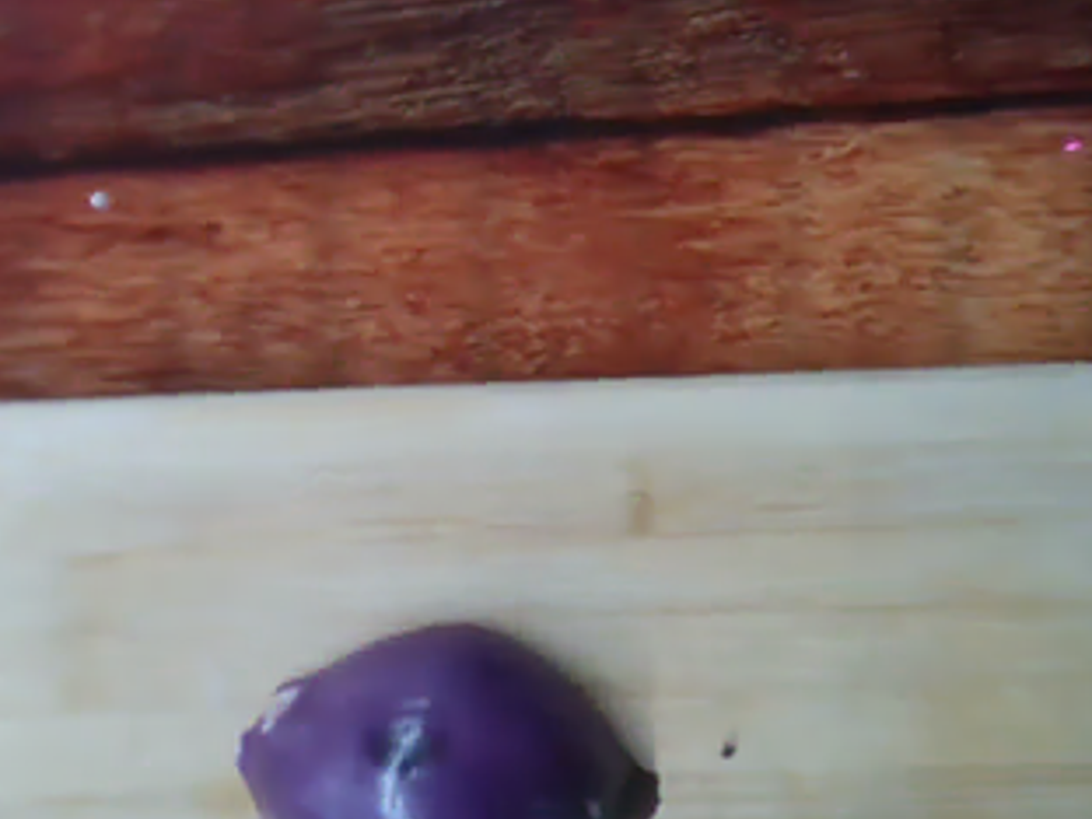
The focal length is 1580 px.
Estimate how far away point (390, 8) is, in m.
0.40
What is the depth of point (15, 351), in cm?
40.7
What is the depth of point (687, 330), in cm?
40.5
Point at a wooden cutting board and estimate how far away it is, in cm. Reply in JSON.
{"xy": [841, 565], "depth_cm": 38.9}
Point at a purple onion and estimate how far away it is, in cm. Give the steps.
Location: (428, 754)
Endpoints: (251, 730), (648, 770)
Apparent size = sqrt((648 - 251)**2 + (770 - 730)**2) = 399 px
Physical size ~ 9.8 cm
Depth = focal length * physical size / apparent size = 1580 * 9.8 / 399 = 38.8 cm
